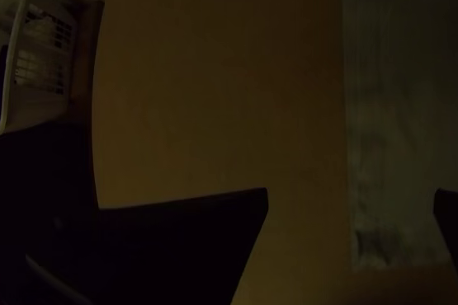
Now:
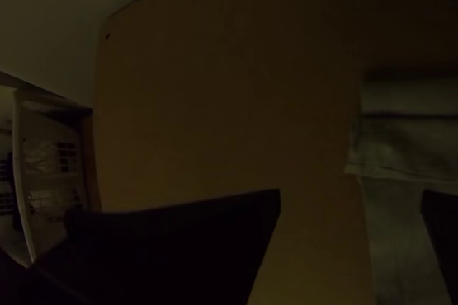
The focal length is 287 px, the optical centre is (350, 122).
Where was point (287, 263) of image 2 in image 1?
out of view
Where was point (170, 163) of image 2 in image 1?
out of view
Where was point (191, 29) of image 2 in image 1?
out of view
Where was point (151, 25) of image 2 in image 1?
out of view
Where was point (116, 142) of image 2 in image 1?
out of view
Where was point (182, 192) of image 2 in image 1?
out of view
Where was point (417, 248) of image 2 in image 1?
out of view
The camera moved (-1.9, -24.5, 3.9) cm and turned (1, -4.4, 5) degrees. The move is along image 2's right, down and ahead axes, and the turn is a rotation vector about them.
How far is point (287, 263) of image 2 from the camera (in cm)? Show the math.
Same point in image 1: out of view, so can't triangulate
Depth ≈ 20.3 cm
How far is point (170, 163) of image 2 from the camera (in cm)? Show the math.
Same point in image 1: out of view, so can't triangulate
Depth ≈ 21.7 cm
